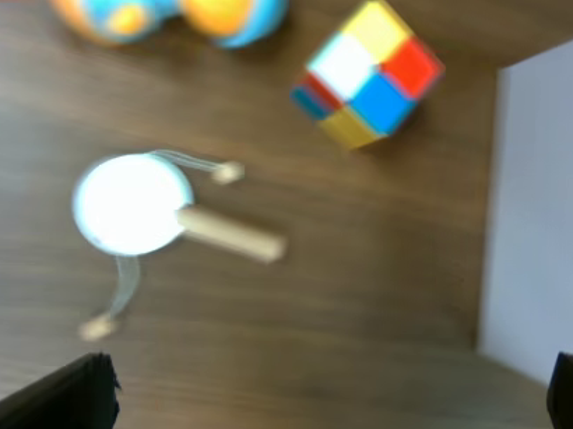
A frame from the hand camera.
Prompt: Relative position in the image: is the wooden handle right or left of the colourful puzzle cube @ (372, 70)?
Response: left

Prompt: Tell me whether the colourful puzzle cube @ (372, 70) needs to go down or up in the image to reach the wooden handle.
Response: down

